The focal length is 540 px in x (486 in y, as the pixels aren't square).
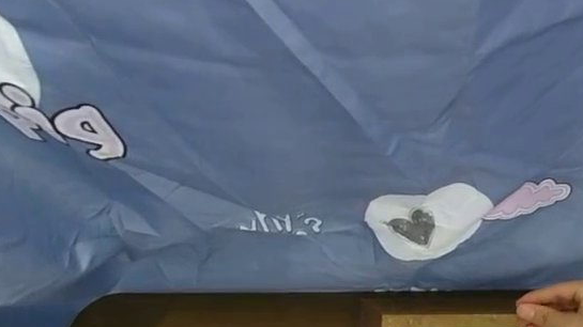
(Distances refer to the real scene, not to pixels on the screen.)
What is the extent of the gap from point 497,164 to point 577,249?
0.604 ft

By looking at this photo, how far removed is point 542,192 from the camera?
488mm

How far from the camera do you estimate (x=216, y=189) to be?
0.481 metres

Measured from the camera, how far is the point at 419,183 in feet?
1.415

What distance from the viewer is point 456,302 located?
60.3cm

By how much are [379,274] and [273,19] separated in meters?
0.361

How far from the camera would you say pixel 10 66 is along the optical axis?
0.391 metres

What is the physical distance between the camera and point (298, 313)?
2.096 ft

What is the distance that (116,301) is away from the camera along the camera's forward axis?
2.323 ft

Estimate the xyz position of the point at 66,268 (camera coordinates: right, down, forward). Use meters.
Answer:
(-0.193, 0.105, 0.526)

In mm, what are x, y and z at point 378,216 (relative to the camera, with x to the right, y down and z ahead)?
(79, 53, 497)

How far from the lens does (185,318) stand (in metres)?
0.669

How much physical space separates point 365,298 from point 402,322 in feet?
0.196

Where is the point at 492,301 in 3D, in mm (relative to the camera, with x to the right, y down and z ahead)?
(235, 180, 596)

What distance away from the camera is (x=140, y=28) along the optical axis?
0.345m
